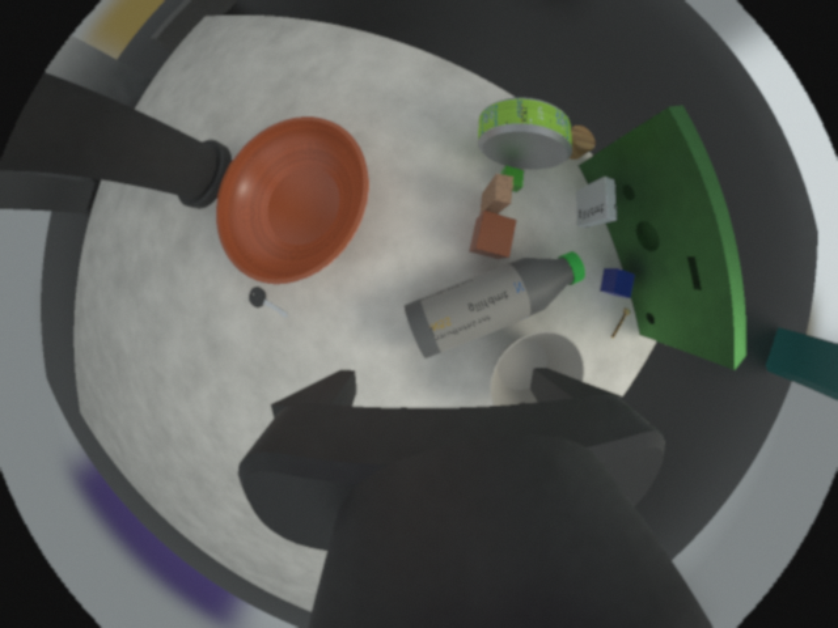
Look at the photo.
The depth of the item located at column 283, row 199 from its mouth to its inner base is 4 centimetres.
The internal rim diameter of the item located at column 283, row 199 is 15 centimetres.
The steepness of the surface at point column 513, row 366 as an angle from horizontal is 0°.
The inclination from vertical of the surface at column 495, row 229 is 90°.
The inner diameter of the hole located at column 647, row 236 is 3 centimetres.
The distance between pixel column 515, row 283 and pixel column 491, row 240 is 4 centimetres.
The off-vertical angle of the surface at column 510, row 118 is 55°.
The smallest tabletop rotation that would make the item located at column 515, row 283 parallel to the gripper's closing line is 22°.
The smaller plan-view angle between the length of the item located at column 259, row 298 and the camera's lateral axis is 29°.
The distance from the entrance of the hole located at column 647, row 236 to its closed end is 1 centimetre.
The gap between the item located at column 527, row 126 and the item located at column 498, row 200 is 3 centimetres.
